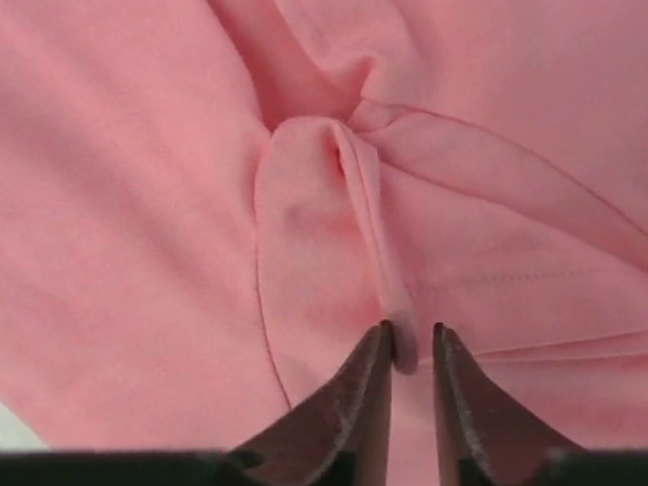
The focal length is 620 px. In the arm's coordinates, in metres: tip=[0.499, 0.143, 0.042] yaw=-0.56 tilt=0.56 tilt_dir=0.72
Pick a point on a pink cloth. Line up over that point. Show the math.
Pink cloth: pixel (241, 120)
Spot straight below the gripper: (402, 324)
Error right in the picture ≈ -0.037 m
Error up in the picture ≈ 0.053 m
Picture right, in the arm's axes = (cos(yaw), sin(yaw)) = (cos(-0.56), sin(-0.56)) = (0.847, -0.531)
Picture up, in the arm's axes = (-sin(yaw), cos(yaw)) = (0.531, 0.847)
Move = error right × picture right + error up × picture up = -0.037 × (0.847, -0.531) + 0.053 × (0.531, 0.847) = (-0.003, 0.065) m
Target = tip + move = (0.499, 0.143) + (-0.003, 0.065) = (0.496, 0.208) m
Length of the move = √((-0.003)² + 0.065²) = 0.065 m
Lined up before moving (within 0.02 m)? 0.065 ≥ 0.02, so no
